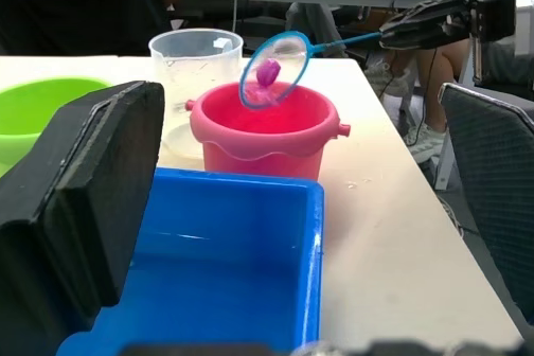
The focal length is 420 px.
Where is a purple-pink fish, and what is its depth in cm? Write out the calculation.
Pixel: (267, 70)
Edges: (260, 86), (273, 59)
Size in the image = sqrt((273 - 260)**2 + (86 - 59)**2) = 30 px
Actual size ~ 2.7 cm
Distance = focal length * actual size / size in the image = 420 * 2.7 / 30 = 37.8 cm
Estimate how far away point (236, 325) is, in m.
0.249
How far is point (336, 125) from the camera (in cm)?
31.5
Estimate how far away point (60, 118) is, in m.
0.070
